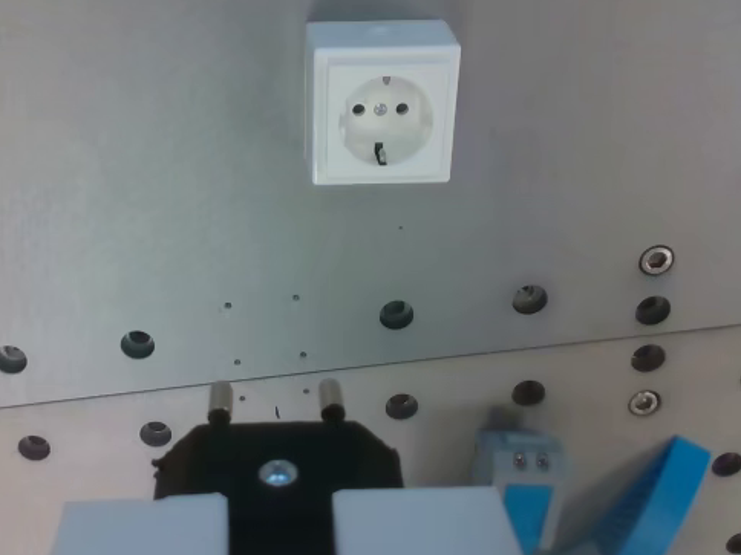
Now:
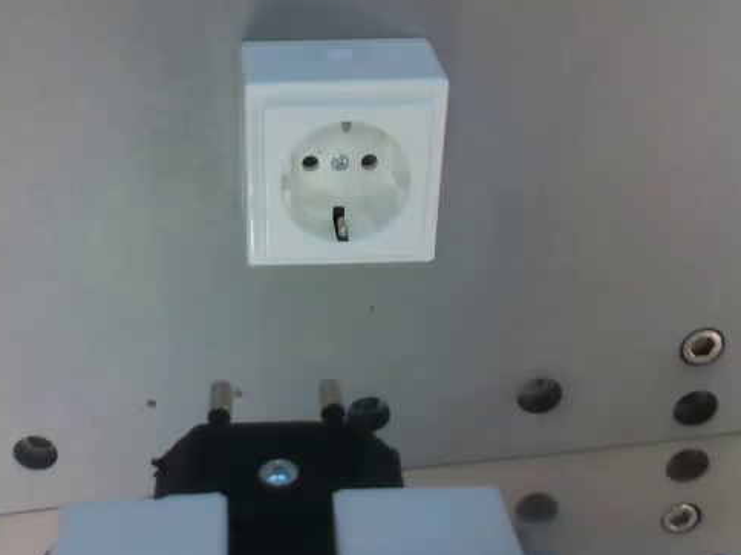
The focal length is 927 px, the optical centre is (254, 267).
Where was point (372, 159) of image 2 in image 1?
[404, 107]
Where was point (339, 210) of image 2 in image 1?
[379, 144]
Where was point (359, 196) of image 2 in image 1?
[394, 134]
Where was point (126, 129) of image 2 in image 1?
[218, 88]
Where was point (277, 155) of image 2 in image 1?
[337, 100]
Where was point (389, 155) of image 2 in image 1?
[417, 103]
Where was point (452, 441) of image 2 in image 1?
[462, 337]
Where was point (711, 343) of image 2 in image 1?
[663, 257]
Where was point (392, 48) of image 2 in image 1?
[419, 25]
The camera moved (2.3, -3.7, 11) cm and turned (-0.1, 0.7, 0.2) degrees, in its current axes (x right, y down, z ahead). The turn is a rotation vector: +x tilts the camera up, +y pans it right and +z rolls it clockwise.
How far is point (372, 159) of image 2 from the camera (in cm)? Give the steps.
Match in image 1: (404, 107)
Lens distortion: small
Without the rotation = (404, 107) rotated by (0.1, -0.7, -0.2) degrees = (392, 105)
Shift in y = 105 - 159 = -54 px
Pixels from centre = 105 - 267 = -162 px
Depth = (focal length * move down - pixels from centre * move ahead) / shift = (927 * (-3.7) - (-162) * 11) / (-54) = (-3429.9 - (-1782)) / (-54) = -1647.9 / (-54) = 30.5 cm
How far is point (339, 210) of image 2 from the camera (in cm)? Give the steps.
Match in image 1: (379, 144)
Lens distortion: small
Without the rotation = (379, 144) rotated by (0.1, -0.7, -0.2) degrees = (367, 142)
Shift in y = 142 - 210 = -68 px
Pixels from centre = 142 - 267 = -125 px
Depth = (focal length * move down - pixels from centre * move ahead) / shift = (927 * (-3.7) - (-125) * 11) / (-68) = (-3429.9 - (-1375)) / (-68) = -2054.9 / (-68) = 30.2 cm
